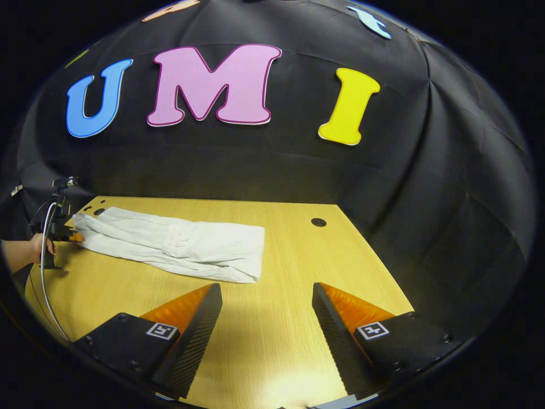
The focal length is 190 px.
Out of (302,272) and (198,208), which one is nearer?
(302,272)

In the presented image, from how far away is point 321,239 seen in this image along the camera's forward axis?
1.749 ft

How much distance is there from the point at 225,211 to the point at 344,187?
470 mm

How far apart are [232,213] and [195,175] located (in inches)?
7.88

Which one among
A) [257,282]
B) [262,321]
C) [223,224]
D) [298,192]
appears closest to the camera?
[262,321]

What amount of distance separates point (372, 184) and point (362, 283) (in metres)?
0.466

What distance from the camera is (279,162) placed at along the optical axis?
1.904 feet

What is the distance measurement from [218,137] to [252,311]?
516 millimetres

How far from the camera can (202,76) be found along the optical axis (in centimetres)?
34.6

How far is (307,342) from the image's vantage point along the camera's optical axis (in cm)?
23.2

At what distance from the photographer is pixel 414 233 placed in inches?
22.32

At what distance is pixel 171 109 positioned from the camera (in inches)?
15.43

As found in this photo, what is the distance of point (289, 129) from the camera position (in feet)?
1.640

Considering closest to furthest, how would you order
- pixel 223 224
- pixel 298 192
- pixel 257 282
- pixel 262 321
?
1. pixel 262 321
2. pixel 257 282
3. pixel 223 224
4. pixel 298 192

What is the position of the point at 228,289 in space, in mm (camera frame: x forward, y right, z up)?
(338, -92, -205)

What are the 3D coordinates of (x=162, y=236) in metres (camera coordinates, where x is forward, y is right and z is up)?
(0.451, -0.317, -0.102)

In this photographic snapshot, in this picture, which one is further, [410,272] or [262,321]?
[410,272]

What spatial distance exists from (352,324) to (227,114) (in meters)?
0.546

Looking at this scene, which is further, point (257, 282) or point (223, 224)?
point (223, 224)

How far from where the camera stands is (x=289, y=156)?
568 mm

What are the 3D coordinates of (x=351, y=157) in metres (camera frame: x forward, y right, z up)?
(0.586, 0.281, 0.192)

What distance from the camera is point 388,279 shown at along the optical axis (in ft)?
1.247

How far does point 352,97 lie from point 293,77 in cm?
19.3
